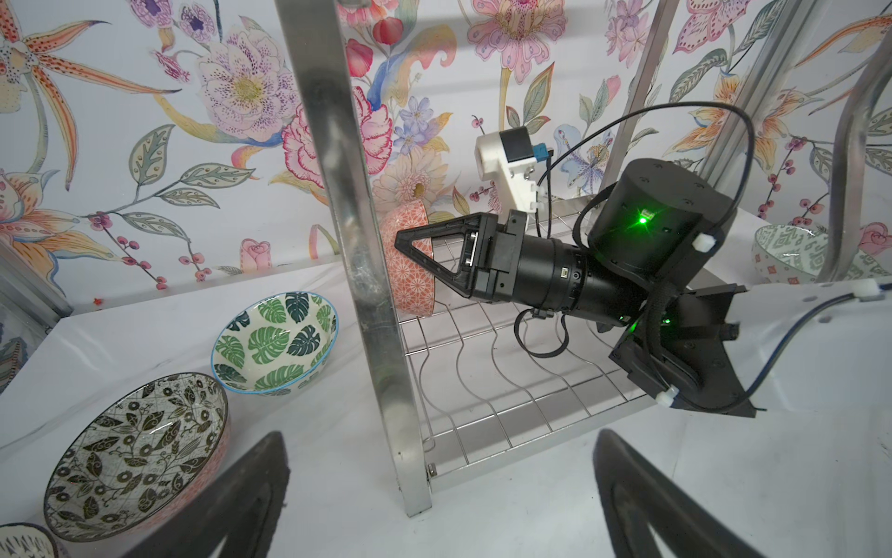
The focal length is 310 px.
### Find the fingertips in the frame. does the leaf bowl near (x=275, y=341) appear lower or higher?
Higher.

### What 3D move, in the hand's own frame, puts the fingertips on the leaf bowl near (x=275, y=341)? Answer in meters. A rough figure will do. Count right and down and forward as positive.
-0.19, 0.14, 0.23

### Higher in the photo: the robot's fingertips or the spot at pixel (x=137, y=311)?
The spot at pixel (x=137, y=311).

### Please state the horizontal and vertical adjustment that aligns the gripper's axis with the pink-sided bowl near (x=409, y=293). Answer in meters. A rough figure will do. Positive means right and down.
-0.03, 0.06

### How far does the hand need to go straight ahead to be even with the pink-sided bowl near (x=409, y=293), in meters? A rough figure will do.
0.19

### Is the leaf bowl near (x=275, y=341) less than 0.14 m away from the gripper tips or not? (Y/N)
N.

